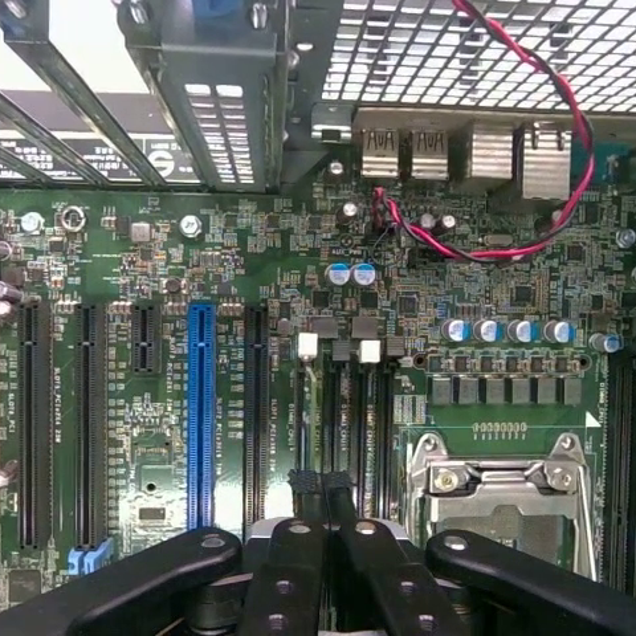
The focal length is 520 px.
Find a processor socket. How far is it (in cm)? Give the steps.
Location: (501, 482)
Opposite edges: (411, 509), (592, 505)
Size in the image = sqrt((592 - 411)^2 + (509 - 505)^2) = 181 px
Physical size ≈ 7.3 cm
Depth = focal length * physical size / size in the image = 520 * 7.3 / 181 = 21.0 cm
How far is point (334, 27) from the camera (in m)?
0.119
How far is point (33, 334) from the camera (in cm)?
18.9
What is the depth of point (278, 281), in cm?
20.1
